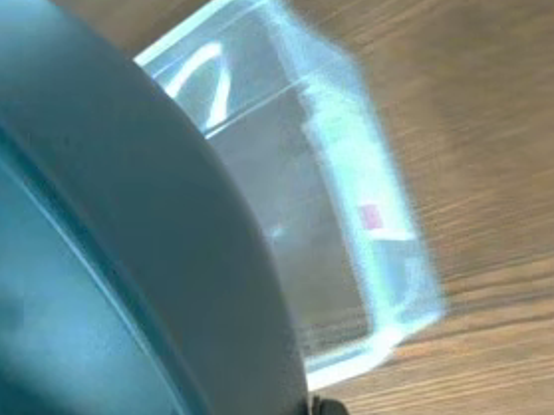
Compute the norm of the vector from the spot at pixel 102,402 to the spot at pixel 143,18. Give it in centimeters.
38.5
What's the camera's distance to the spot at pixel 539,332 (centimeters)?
31.4
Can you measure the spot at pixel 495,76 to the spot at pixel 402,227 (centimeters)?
9.1
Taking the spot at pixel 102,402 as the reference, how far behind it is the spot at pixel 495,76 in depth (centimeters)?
18.8
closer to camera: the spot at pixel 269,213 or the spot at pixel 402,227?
spot at pixel 402,227
